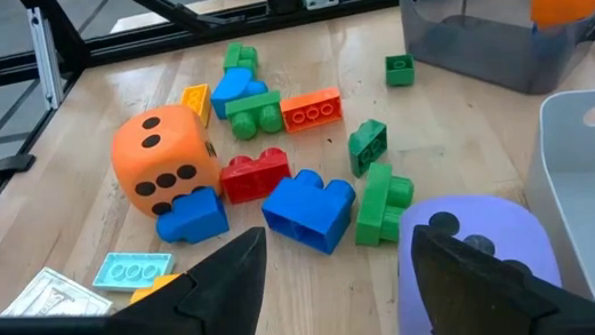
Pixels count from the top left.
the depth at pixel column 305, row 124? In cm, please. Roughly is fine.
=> 41cm, roughly.
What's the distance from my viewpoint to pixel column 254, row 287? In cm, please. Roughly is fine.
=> Somewhere near 9cm.
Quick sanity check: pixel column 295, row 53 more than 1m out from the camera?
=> No
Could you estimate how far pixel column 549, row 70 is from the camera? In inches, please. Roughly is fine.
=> Estimated at 14in.
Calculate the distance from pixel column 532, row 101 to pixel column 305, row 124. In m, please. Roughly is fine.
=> Somewhere around 0.24m.
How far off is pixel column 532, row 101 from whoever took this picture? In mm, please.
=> About 375mm.
